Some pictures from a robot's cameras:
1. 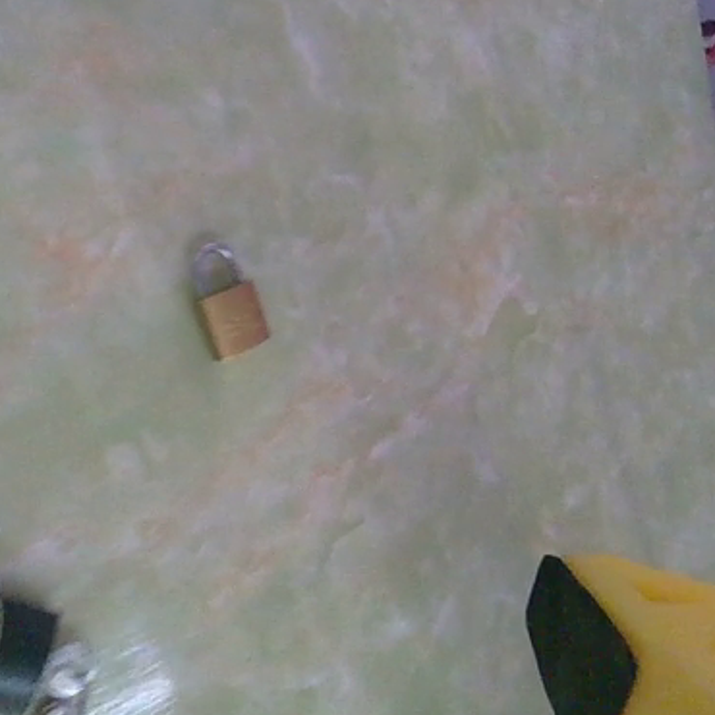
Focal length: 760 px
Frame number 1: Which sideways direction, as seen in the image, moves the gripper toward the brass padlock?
left
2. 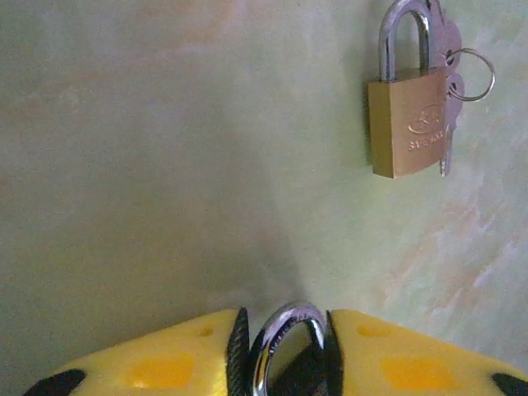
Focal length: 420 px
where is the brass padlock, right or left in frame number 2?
right
